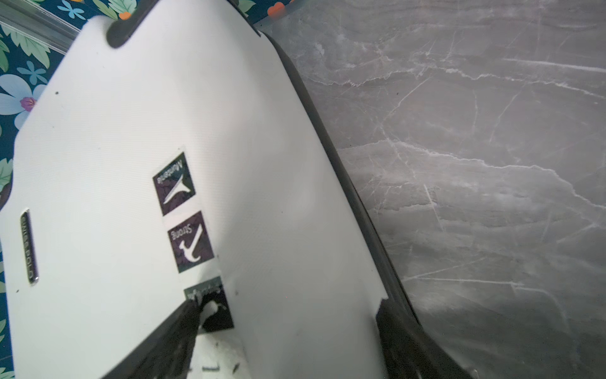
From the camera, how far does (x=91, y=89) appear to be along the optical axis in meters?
0.135

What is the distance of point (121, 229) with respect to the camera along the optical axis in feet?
0.392

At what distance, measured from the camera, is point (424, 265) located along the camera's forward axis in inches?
8.59

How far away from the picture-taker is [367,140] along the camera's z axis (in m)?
0.257

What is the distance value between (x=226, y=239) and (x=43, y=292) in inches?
5.96

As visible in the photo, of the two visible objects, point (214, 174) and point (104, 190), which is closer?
point (214, 174)

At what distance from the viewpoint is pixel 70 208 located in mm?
138

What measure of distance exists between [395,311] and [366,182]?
7.19 inches

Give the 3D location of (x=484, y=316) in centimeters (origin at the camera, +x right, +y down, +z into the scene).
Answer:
(17.4, 10.7, 19.2)

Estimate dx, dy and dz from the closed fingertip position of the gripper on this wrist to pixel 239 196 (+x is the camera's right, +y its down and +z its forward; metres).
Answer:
(-0.024, -0.048, 0.006)

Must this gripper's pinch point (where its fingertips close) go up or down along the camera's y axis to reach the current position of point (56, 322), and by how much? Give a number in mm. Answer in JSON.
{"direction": "down", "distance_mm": 28}

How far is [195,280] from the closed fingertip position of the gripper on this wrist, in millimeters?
44

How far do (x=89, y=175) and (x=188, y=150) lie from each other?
8.3 cm

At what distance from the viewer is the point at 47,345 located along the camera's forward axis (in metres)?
0.137

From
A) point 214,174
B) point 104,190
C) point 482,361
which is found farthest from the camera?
point 482,361

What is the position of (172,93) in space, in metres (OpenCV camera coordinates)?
(-0.061, -0.046, 0.108)

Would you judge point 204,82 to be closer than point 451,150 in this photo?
Yes

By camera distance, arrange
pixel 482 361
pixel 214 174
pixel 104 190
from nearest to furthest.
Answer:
1. pixel 214 174
2. pixel 104 190
3. pixel 482 361

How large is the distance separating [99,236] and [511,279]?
317mm

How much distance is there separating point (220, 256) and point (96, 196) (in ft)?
0.321

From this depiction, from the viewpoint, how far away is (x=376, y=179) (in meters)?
0.246

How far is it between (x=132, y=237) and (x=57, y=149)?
3.80 inches

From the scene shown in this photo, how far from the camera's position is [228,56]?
115 mm

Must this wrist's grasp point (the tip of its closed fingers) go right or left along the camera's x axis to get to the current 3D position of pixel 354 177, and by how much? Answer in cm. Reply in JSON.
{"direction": "right", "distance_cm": 7.6}

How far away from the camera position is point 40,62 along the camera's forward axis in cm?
39.4

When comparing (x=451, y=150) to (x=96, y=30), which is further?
(x=451, y=150)

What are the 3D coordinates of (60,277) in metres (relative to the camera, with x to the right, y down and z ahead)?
(-0.149, 0.052, 0.136)
